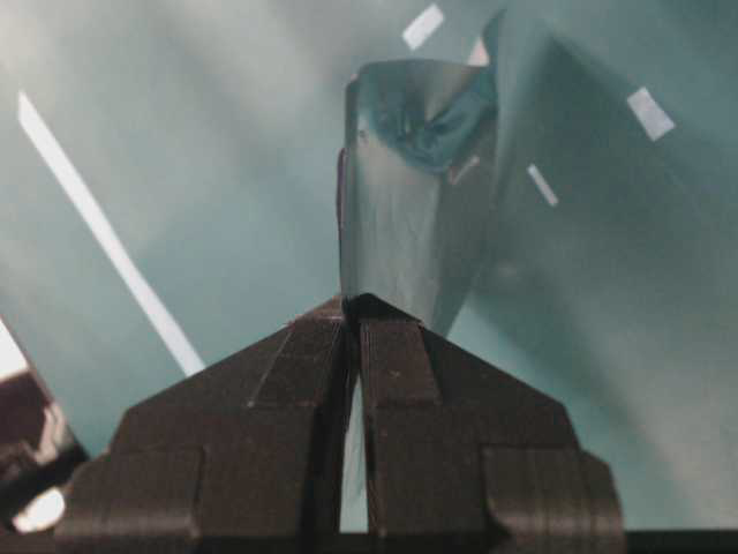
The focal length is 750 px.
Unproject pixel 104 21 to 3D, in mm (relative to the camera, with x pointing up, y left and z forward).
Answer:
(136, 133, 382)

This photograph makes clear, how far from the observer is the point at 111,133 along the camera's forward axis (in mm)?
398

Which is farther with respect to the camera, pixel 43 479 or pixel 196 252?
pixel 43 479

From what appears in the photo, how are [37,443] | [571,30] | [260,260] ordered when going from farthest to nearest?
1. [37,443]
2. [260,260]
3. [571,30]

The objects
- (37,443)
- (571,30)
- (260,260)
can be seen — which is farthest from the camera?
(37,443)

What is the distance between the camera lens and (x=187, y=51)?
36.3 cm

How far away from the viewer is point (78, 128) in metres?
0.408

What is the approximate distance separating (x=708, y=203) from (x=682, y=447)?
99 millimetres

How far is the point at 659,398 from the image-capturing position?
11.84 inches

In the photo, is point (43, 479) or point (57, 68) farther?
point (43, 479)

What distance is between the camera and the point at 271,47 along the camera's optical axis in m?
0.341

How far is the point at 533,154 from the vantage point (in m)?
0.299

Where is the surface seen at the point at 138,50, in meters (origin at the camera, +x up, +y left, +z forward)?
(0.119, 0.113, 0.376)

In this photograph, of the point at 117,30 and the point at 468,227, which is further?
the point at 117,30

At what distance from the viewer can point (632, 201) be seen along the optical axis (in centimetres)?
28.6

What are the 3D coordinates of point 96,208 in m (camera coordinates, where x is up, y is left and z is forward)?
(0.044, 0.149, 0.416)

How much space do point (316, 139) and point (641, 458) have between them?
7.77 inches

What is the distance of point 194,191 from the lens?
383 millimetres

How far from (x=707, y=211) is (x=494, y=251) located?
3.28 inches

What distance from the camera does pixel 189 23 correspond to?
0.359 meters

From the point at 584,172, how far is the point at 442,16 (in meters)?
0.085

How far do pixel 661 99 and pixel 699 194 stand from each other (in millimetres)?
37

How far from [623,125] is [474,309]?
9.8 cm
